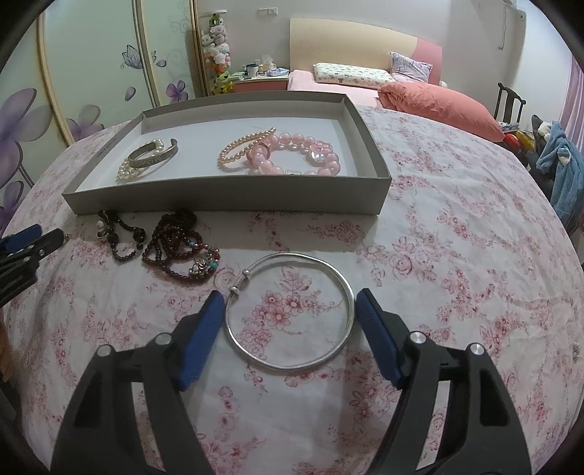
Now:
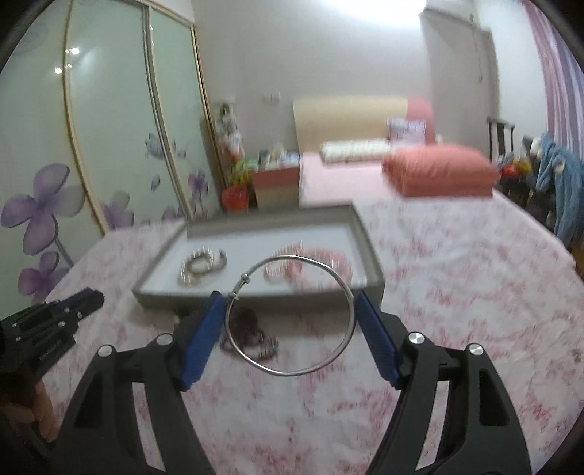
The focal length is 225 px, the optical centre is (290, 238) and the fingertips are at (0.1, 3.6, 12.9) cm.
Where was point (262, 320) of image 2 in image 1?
[202, 220]
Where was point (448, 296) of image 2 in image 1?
[463, 226]
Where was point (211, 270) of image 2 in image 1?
[157, 158]
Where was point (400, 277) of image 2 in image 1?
[404, 187]
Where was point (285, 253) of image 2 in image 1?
[251, 138]
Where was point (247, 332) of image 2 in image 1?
[179, 238]
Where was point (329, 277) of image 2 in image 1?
[307, 167]
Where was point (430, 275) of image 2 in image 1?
[441, 194]
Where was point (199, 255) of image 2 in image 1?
[146, 145]
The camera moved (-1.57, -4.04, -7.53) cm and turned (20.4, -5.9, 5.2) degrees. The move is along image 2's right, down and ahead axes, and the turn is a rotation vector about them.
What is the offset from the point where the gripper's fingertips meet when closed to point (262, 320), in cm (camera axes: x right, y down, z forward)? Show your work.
In image 1: (202, 220)
Lens distortion: small
With the camera's turn undone = (202, 220) rotated by (-20.4, 5.9, -5.2) degrees = (227, 308)
Disparity in x = 227 - 262 = -35 px
Pixels from centre = 227 - 290 = -63 px
Depth = (focal length * move right - pixels from centre * move ahead) / disparity = (225 * (-1.57) - (-63) * (-7.53)) / (-35) = (-353.25 - 474.39) / (-35) = -827.64 / (-35) = 23.6 cm
Right of the camera: about -3.2 cm
Down from the camera: about 9.0 cm
Offset = (right, down, depth) - fingertips = (-3.2, 9.0, 23.6) - (0.1, 3.6, 12.9) = (-3.3, 5.4, 10.7) cm
Is that point where the fingertips would close? no
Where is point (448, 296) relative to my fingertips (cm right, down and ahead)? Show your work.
In image 1: (463, 226)
Lens distortion: significant, but it mostly cancels in the depth
With the camera's turn undone = (463, 226) rotated by (-20.4, 5.9, -5.2) degrees = (512, 292)
Disparity in x = 512 - 448 = 64 px
Pixels from centre = 512 - 290 = 222 px
Depth = (focal length * move right - pixels from centre * move ahead) / disparity = (225 * (-1.57) - 222 * (-7.53)) / 64 = (-353.25 - (-1671.66)) / 64 = 1318.41 / 64 = 20.6 cm
Right of the camera: about 18.1 cm
Down from the camera: about 6.7 cm
Offset = (right, down, depth) - fingertips = (18.1, 6.7, 20.6) - (0.1, 3.6, 12.9) = (18.0, 3.1, 7.7) cm
Is that point where the fingertips would close? no
